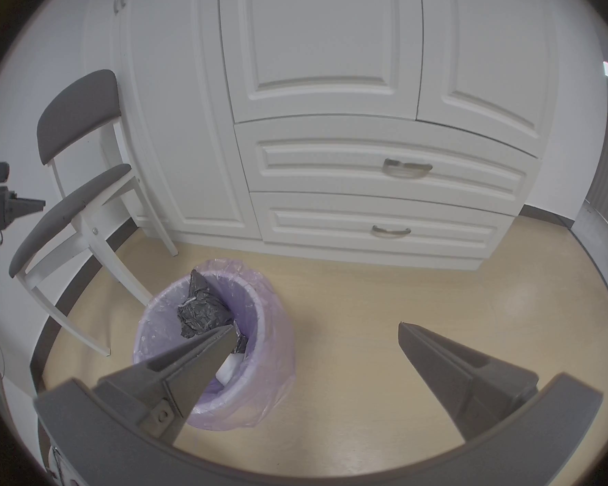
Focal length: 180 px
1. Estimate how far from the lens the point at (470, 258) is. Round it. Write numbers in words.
forty-six centimetres
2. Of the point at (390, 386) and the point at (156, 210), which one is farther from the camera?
the point at (156, 210)
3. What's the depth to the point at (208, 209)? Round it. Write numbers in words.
fifty-six centimetres
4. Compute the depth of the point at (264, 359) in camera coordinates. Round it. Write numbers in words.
nineteen centimetres
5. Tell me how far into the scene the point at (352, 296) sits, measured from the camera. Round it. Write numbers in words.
fifty centimetres
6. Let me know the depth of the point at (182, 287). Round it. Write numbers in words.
twenty-nine centimetres
